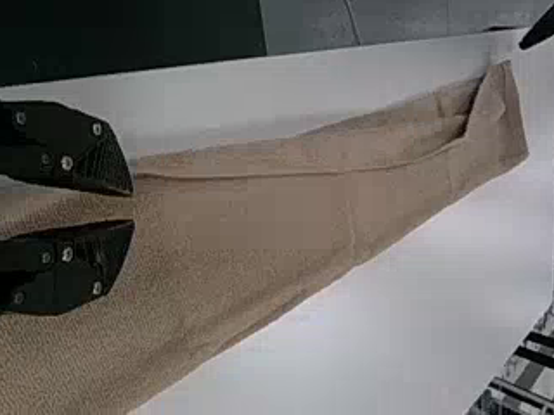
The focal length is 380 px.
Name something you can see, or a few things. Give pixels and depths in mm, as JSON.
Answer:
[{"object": "towel", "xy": [303, 217], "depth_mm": 343}]

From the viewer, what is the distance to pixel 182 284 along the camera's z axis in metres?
0.271

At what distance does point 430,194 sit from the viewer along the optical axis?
46.8 cm

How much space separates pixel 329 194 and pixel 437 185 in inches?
7.39

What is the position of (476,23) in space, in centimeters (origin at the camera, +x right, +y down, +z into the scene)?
(109.2, -101.1, 208.8)

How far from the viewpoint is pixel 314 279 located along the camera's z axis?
0.351 m

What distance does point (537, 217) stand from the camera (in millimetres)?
756

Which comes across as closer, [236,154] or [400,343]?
[236,154]

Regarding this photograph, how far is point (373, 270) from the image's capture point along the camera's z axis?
0.429 metres

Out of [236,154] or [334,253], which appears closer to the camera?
[236,154]

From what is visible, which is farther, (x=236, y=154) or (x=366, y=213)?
(x=366, y=213)

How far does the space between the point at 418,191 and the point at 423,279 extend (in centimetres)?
12.8

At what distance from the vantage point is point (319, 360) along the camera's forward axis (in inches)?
15.33

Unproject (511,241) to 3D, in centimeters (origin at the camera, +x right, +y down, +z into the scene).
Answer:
(41.6, 6.0, 68.3)

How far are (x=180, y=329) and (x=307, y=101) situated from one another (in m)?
0.218

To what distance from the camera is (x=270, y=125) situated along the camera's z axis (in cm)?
31.4

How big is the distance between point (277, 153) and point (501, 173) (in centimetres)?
43.3

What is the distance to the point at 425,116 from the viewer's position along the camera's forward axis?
1.486 feet
